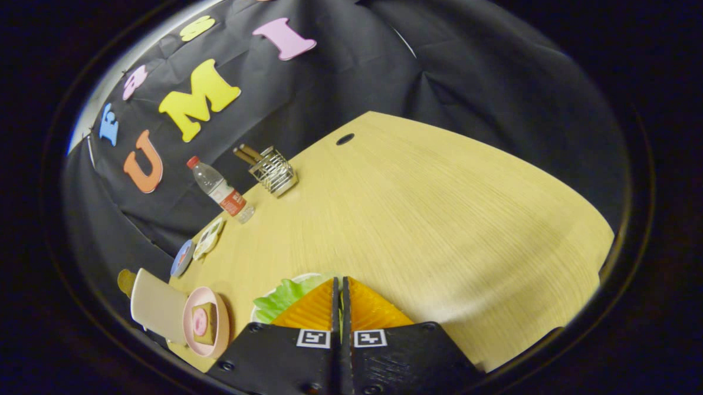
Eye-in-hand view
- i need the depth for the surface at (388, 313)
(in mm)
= 89
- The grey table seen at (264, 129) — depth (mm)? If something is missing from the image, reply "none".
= none
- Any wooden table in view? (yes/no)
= Yes.
